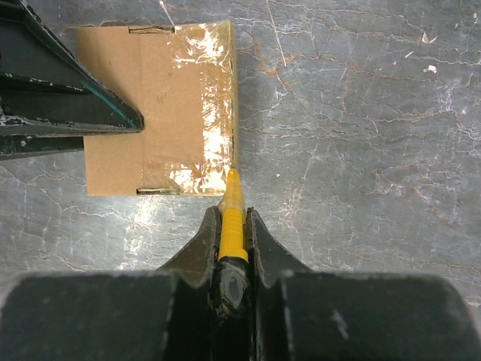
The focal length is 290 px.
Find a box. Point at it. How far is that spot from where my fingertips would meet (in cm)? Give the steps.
Where the fingertips would meet: at (234, 217), depth ~ 14.9 cm
Box: at (174, 73), depth ~ 19.2 cm
Forward = object depth - fingertip depth = 19.2 - 14.9 = 4.3 cm
Right of the fingertips ~ -4.0 cm
Down from the fingertips ~ -8.9 cm
Total distance = sqrt(forward**2 + right**2 + down**2) = sqrt(4.3**2 + (-4.0)**2 + (-8.9)**2) = 10.7 cm
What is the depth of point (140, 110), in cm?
19.4
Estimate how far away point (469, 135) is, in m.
0.250
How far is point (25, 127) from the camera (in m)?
0.141
